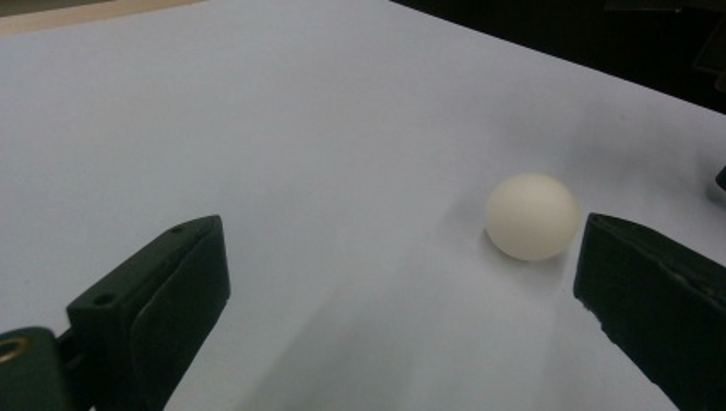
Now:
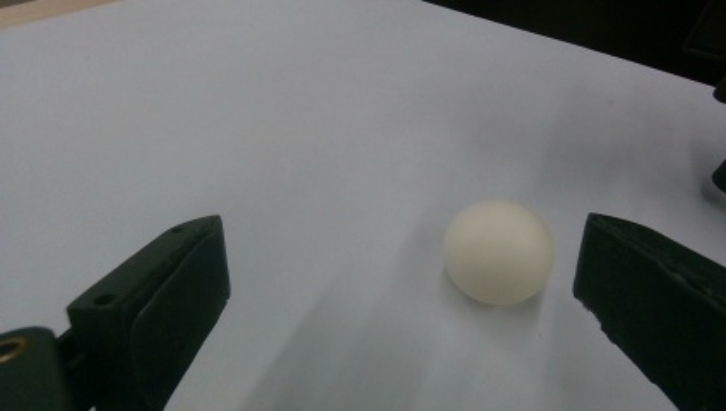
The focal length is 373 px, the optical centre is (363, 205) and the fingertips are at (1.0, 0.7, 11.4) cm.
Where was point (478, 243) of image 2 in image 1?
[517, 204]
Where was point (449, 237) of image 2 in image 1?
[490, 202]
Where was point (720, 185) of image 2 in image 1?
[722, 186]
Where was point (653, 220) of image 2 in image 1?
[661, 216]
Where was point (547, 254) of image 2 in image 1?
[574, 217]
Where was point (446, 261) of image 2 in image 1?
[485, 224]
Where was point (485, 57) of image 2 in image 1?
[508, 72]
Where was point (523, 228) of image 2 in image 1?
[555, 194]
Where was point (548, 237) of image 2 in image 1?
[575, 204]
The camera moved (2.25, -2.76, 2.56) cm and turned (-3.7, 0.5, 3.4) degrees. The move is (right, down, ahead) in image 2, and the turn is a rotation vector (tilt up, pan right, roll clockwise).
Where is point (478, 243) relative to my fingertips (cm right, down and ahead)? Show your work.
Same point in image 1: (517, 204)
Lens distortion: small
With the camera's turn undone = (517, 204) rotated by (3.7, -0.5, -3.4) degrees = (513, 171)
Shift in y = 171 - 243 = -72 px
Pixels from centre = 171 - 205 = -34 px
Depth = (focal length * move down - pixels from centre * move ahead) / shift = (373 * (-2.76) - (-34) * 2.56) / (-72) = (-1029.48 - (-87.04)) / (-72) = -942.44 / (-72) = 13.1 cm
Right of the camera = (x - centre x) * depth / focal length = (478 - 363) * 13.1 / 373 = 4.0 cm
Down from the camera = (y - centre y) * depth / focal length = (243 - 205) * 13.1 / 373 = 1.3 cm
From the fingertips = (right, down, depth) - fingertips = (4.0, 1.3, 13.1) - (1.0, 0.7, 11.4) = (3.0, 0.6, 1.7) cm
Would closing now pinch that exact spot? maybe
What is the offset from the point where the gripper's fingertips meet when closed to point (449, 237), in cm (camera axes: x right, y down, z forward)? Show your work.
Same point in image 1: (490, 202)
Lens distortion: small
With the camera's turn undone = (490, 202) rotated by (3.7, -0.5, -3.4) degrees = (486, 170)
Shift in y = 170 - 237 = -67 px
Pixels from centre = 170 - 205 = -35 px
Depth = (focal length * move down - pixels from centre * move ahead) / shift = (373 * (-2.76) - (-35) * 2.56) / (-67) = (-1029.48 - (-89.6)) / (-67) = -939.88 / (-67) = 14.0 cm
Right of the camera = (x - centre x) * depth / focal length = (449 - 363) * 14.0 / 373 = 3.2 cm
Down from the camera = (y - centre y) * depth / focal length = (237 - 205) * 14.0 / 373 = 1.2 cm
From the fingertips = (right, down, depth) - fingertips = (3.2, 1.2, 14.0) - (1.0, 0.7, 11.4) = (2.2, 0.5, 2.6) cm
Would closing now pinch that exact spot? no
